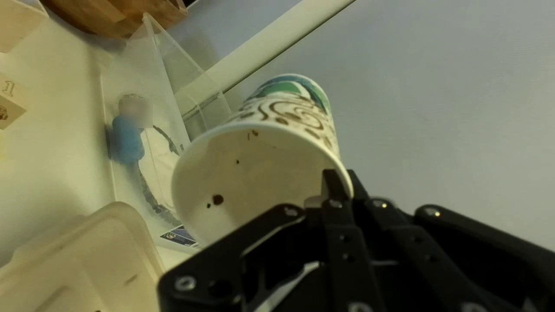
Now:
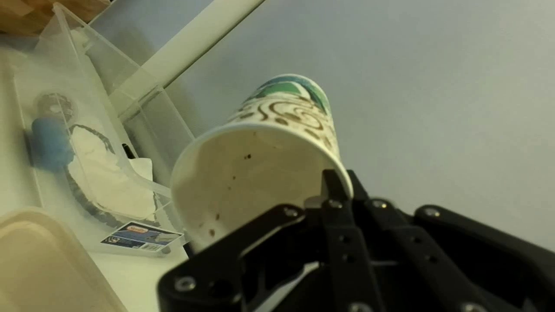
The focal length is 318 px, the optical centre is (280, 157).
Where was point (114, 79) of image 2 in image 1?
[181, 82]
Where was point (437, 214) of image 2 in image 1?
on the gripper
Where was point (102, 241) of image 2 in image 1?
[161, 235]
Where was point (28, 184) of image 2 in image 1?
[106, 175]
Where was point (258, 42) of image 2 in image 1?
[318, 58]
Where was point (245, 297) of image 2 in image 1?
on the gripper
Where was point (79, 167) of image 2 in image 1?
[146, 164]
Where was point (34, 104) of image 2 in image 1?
[116, 102]
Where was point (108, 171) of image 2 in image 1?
[169, 169]
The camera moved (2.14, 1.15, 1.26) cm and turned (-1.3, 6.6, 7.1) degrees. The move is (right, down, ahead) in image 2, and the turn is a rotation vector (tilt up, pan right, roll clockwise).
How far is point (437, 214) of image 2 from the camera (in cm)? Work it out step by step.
Match in image 1: it moves with the camera, so can't triangulate
Estimated depth ~ 11.8 cm
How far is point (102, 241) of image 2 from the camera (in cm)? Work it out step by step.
Match in image 1: (161, 235)
Lens distortion: small
Without the rotation = (161, 235) rotated by (1.3, -6.6, -7.1) degrees = (129, 248)
Shift in x = 129 - 102 = 27 px
Pixels from centre = 129 - 280 = -151 px
Depth = (focal length * move right - pixels from centre * move ahead) / shift = (318 * 2.14 - (-151) * 1.26) / 27 = (680.52 - (-190.26)) / 27 = 870.78 / 27 = 32.3 cm
